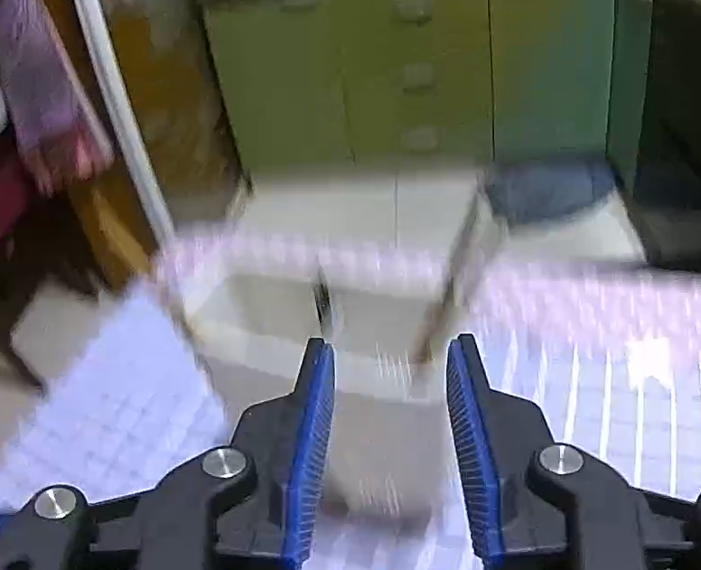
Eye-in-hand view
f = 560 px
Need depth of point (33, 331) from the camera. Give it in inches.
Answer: 65 in.
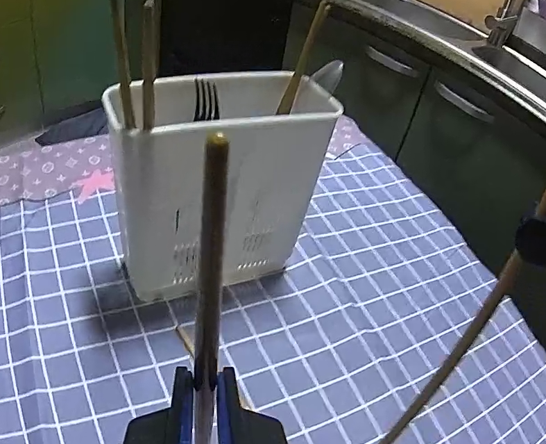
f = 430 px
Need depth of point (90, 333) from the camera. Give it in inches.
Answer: 11 in.
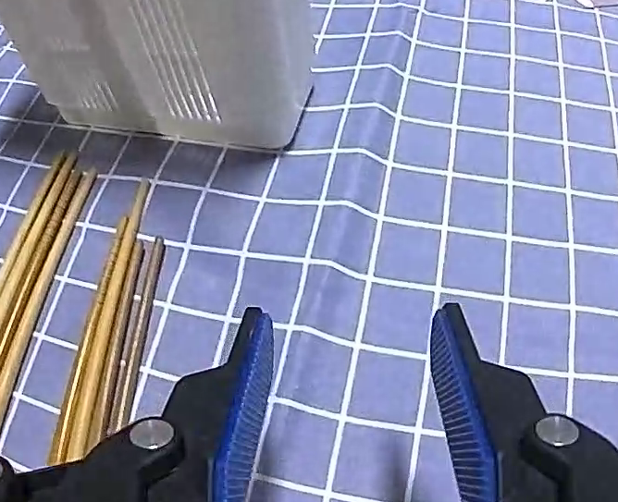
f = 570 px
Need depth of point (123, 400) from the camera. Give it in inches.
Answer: 8 in.
